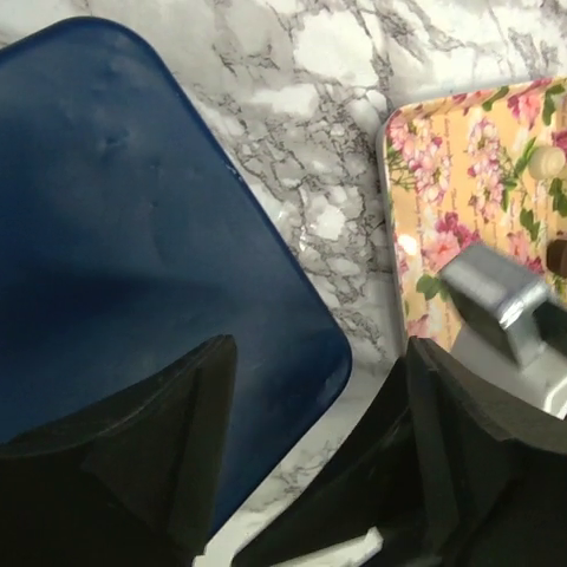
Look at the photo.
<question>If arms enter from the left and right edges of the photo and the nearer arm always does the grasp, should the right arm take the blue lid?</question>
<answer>No</answer>
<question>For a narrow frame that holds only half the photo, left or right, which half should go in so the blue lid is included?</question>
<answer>Left</answer>
